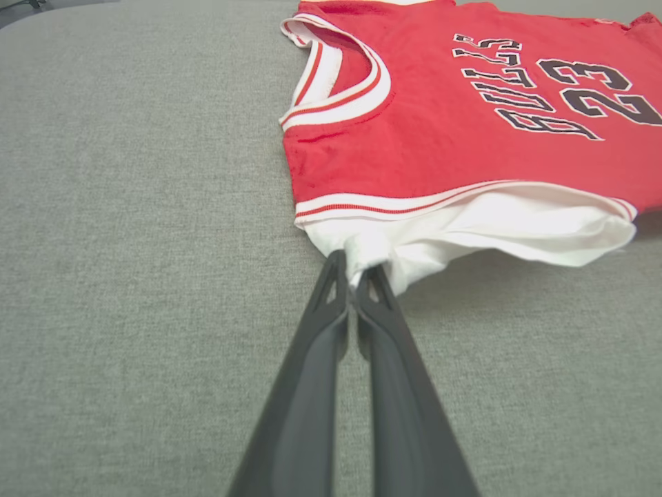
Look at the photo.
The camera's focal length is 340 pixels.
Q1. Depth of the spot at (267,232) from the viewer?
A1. 183 millimetres from the camera.

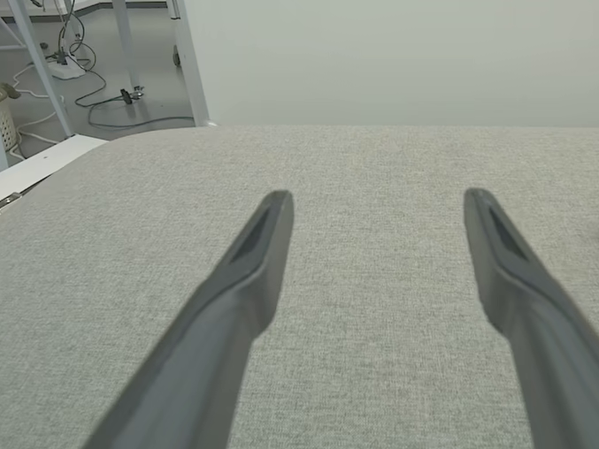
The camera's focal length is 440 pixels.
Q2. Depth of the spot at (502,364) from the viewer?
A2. 220 millimetres from the camera.

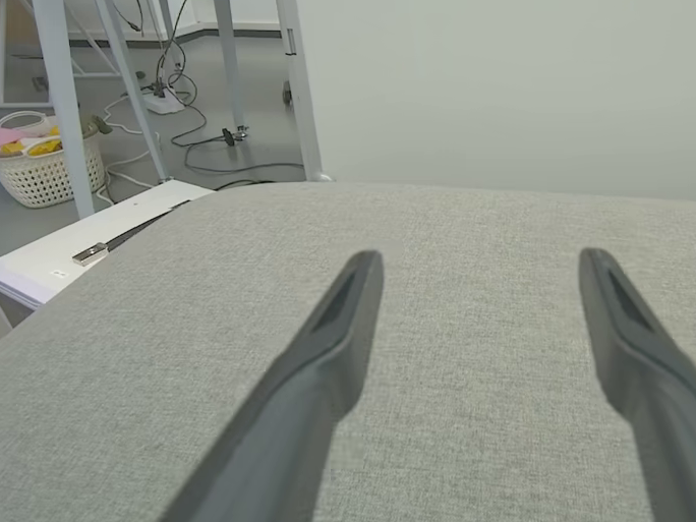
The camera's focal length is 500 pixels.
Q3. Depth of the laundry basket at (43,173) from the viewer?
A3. 1384 millimetres from the camera.

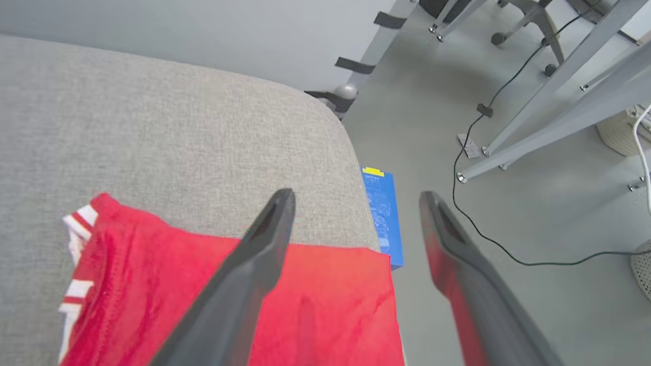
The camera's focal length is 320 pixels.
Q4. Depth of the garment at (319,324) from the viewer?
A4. 230 millimetres from the camera.

